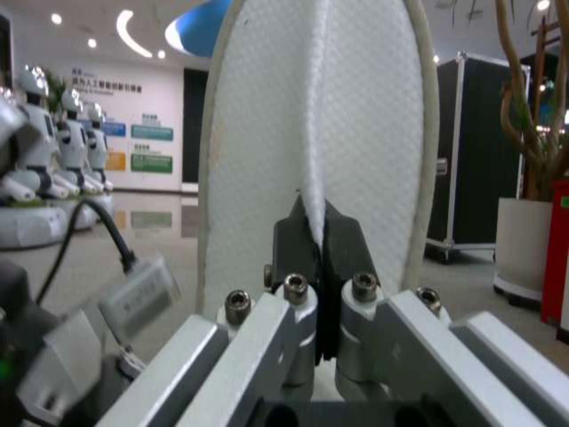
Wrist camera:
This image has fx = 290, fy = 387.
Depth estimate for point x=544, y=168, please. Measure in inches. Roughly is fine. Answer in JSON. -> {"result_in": 64}
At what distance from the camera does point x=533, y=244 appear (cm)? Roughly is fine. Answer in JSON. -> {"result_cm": 156}
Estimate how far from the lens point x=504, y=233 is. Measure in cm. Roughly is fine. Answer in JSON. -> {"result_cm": 169}
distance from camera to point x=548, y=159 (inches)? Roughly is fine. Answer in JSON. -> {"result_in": 63}
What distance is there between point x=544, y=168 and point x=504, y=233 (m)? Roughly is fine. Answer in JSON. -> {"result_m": 0.34}
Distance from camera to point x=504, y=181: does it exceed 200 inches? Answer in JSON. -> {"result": false}
